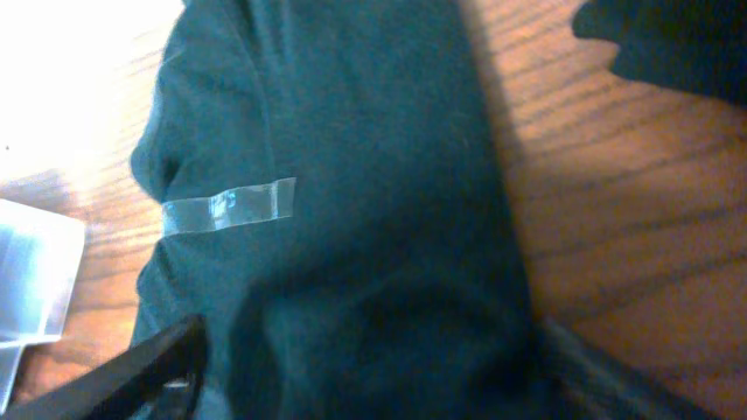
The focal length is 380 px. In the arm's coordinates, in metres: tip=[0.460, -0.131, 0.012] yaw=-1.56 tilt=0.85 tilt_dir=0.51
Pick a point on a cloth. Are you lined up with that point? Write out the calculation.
Cloth: at (681, 39)
Going straight down, the gripper lands at: (369, 347)
Offset right in the picture ≈ 0.077 m
Offset up in the picture ≈ 0.068 m
Picture right, in the arm's axes = (cos(yaw), sin(yaw)) = (cos(-1.56), sin(-1.56)) = (0.011, -1.000)
Picture up, in the arm's axes = (-sin(yaw), cos(yaw)) = (1.000, 0.011)
Move = offset right × picture right + offset up × picture up = 0.077 × (0.011, -1.000) + 0.068 × (1.000, 0.011) = (0.069, -0.076) m
New position = tip + move = (0.460, -0.131) + (0.069, -0.076) = (0.529, -0.207) m
Distance to move = √(0.069² + (-0.076)²) = 0.103 m
Lined up (within 0.02 m)? 0.103 ≥ 0.02, so no
